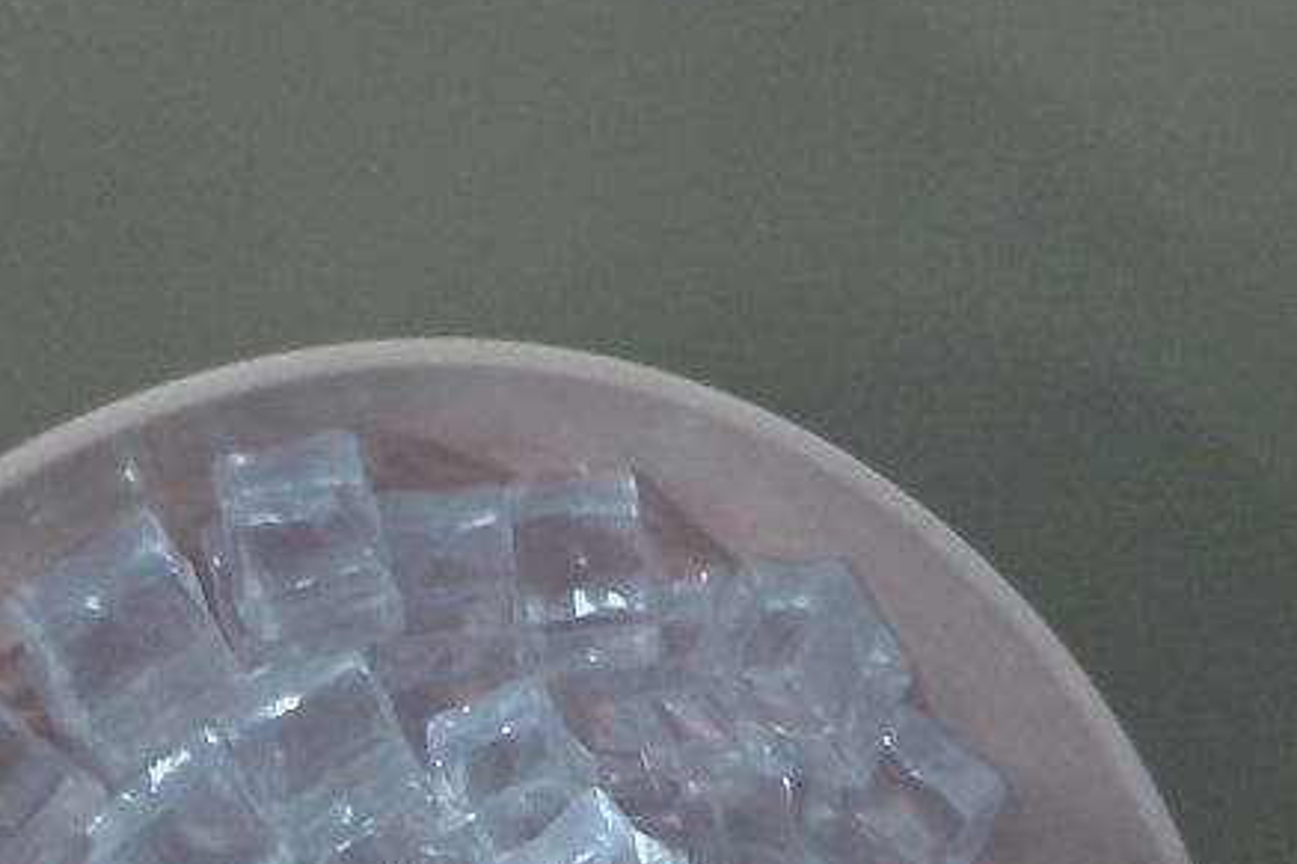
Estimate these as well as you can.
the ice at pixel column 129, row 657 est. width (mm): 25
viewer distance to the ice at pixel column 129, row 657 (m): 0.19
